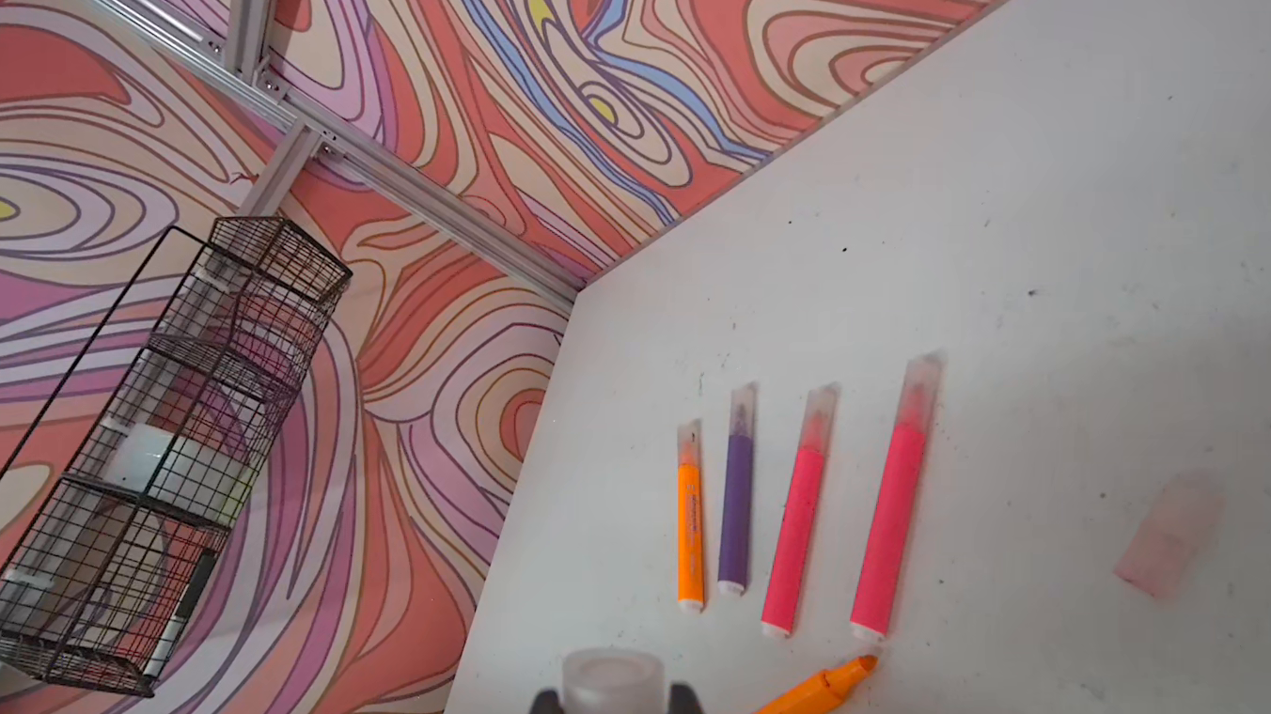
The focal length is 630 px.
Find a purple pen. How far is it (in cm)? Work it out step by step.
Location: (739, 468)
Opposite edges: (732, 595), (742, 387)
Size in the image = √((742 − 732)² + (595 − 387)²) = 208 px
Real size ≈ 13.7 cm
Distance = focal length × real size / size in the image = 630 × 13.7 / 208 = 41.5 cm
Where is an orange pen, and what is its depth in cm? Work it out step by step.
Location: (688, 432)
Opposite edges: (691, 422), (691, 611)
Size in the image = 611 − 422 = 189 px
Real size ≈ 13.3 cm
Distance = focal length × real size / size in the image = 630 × 13.3 / 189 = 44.3 cm
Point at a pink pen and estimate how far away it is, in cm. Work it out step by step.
Location: (883, 558)
Opposite edges: (866, 639), (927, 355)
Size in the image = √((927 − 866)² + (639 − 355)²) = 290 px
Real size ≈ 13.6 cm
Distance = focal length × real size / size in the image = 630 × 13.6 / 290 = 29.5 cm
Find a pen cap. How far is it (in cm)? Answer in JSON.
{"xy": [821, 405], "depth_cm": 37.7}
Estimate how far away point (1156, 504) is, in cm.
22.7
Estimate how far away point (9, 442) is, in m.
0.550
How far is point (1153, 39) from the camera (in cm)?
31.0
